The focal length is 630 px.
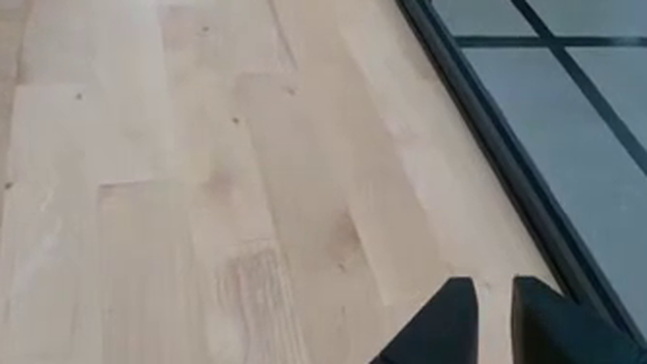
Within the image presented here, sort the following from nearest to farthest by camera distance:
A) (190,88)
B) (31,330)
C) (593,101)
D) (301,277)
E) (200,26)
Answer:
1. (31,330)
2. (301,277)
3. (190,88)
4. (200,26)
5. (593,101)

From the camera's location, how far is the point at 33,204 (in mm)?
370

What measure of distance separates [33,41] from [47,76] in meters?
0.042

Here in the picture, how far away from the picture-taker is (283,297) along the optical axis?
0.340m

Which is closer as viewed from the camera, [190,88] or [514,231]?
[514,231]

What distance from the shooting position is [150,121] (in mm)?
428

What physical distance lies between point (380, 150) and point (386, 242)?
82 mm

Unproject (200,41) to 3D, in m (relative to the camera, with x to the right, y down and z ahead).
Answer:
(-0.090, -0.107, 0.497)

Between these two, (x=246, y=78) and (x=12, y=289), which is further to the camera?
(x=246, y=78)

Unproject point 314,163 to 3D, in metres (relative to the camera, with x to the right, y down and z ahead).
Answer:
(-0.004, -0.012, 0.413)

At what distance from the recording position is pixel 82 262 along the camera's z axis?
0.346 meters

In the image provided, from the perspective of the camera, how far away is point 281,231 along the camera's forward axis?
0.372 metres

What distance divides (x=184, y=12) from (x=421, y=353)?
1.606 feet

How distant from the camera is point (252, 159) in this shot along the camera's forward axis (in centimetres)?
41.1

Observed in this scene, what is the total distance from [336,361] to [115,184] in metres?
0.169

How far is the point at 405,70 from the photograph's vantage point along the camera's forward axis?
49.7cm

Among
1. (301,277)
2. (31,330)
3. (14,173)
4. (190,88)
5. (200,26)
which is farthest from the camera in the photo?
(200,26)

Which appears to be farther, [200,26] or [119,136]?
[200,26]

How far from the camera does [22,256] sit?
1.131 ft

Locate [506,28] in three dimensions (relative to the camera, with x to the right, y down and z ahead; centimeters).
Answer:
(67.6, -56.9, 222.2)

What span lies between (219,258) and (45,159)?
0.124m

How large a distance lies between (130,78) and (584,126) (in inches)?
66.44

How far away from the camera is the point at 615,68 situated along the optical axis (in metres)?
2.093
